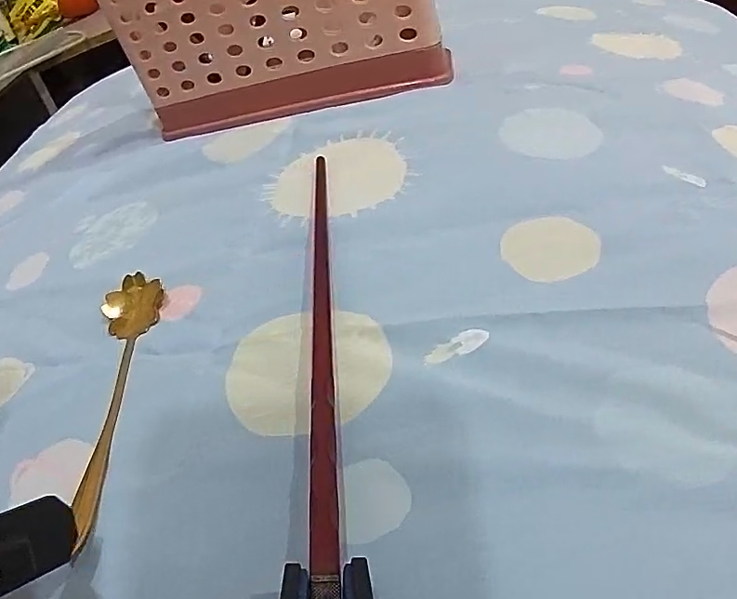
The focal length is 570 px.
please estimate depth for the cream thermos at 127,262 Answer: not in this picture
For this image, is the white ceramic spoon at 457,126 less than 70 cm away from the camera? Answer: white ceramic spoon not visible
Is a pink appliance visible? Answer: no
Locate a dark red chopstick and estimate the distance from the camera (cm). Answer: 322,374, 16.6 cm
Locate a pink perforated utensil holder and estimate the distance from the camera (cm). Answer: 269,20, 29.3 cm
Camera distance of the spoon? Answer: approximately 19.5 cm
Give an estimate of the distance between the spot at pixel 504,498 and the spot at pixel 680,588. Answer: approximately 5.0 cm
